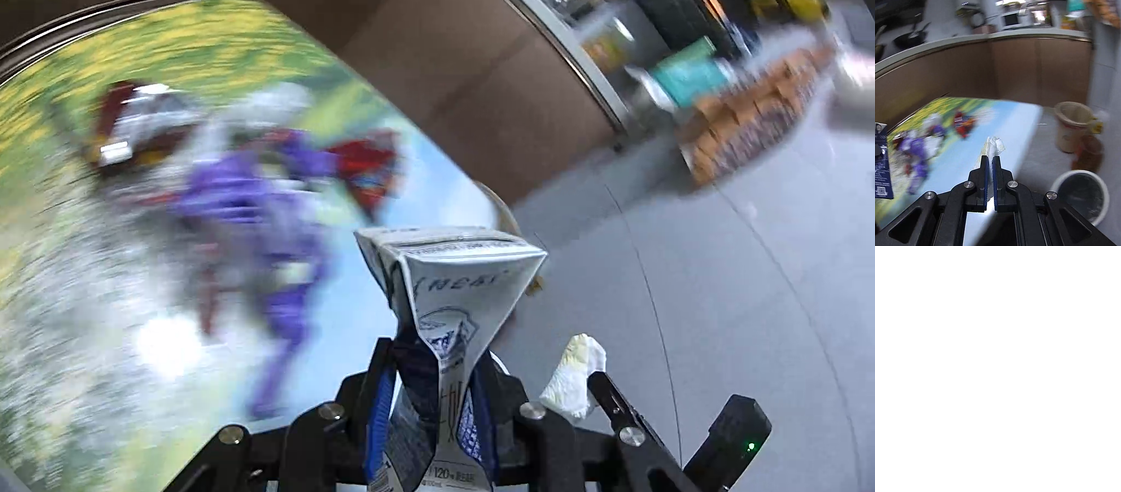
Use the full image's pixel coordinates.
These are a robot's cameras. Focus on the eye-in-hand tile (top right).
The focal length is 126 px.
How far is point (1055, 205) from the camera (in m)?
0.06
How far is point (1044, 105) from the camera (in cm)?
111.6
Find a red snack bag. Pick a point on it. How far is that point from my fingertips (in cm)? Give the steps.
Where the fingertips would meet: pixel (991, 161), depth ≈ 12.9 cm
Red snack bag: pixel (963, 124), depth ≈ 36.4 cm
Ahead = object depth − fingertip depth = 36.4 − 12.9 = 23.5 cm
Right of the fingertips ≈ -7.8 cm
Down from the fingertips ≈ -4.3 cm
Total distance = √(ahead² + right² + down²) = √(23.5² + (-7.8)² + (-4.3)²) = 25.1 cm
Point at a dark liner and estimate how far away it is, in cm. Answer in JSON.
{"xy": [1081, 194], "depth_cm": 39.2}
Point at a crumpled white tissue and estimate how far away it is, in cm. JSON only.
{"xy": [994, 146], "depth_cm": 13.2}
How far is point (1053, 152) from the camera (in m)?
0.80
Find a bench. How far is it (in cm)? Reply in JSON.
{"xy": [1007, 130], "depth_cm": 35.7}
